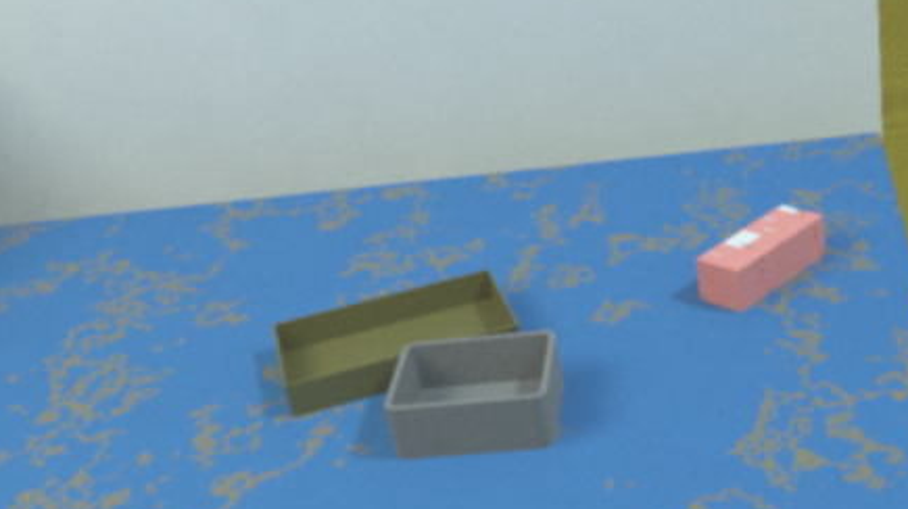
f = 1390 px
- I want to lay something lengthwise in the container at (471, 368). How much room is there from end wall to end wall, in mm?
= 99
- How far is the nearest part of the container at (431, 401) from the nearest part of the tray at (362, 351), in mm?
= 11
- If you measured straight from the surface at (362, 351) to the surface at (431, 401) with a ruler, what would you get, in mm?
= 107
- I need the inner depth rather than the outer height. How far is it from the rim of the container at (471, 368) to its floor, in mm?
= 36
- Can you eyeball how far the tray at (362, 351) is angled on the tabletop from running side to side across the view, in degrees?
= 11
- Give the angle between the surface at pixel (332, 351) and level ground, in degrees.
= 1
